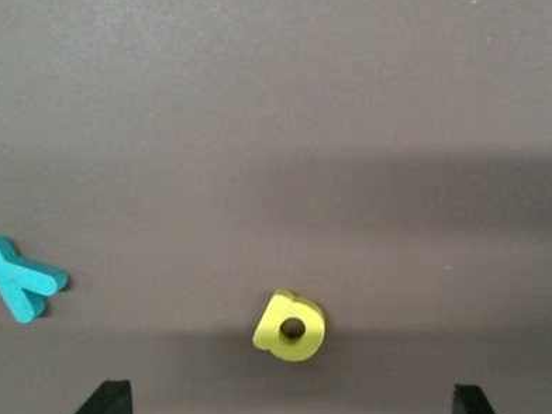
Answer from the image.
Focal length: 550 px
How far away does the surface at column 96, row 214 sit from the point where this was shot? about 21.7cm
How far away does the surface at column 451, row 387 sit from the point where this was shot? about 21.7cm
How far away does the surface at column 458, row 203 sit from the point where this was shot? about 20.1cm
How far away does the surface at column 33, row 365 sit from the point where this was shot? about 23.3cm
How far away does the surface at column 331, row 376 sit from the point where this was shot? about 22.1cm
How far away does the surface at column 51, row 180 sit from the point where this was shot? about 21.6cm
Tell me the distance from the viewpoint to the surface at column 133, row 293. about 22.2cm
Let me check the distance from the surface at column 96, row 214 to the surface at column 33, row 365. about 7.1cm
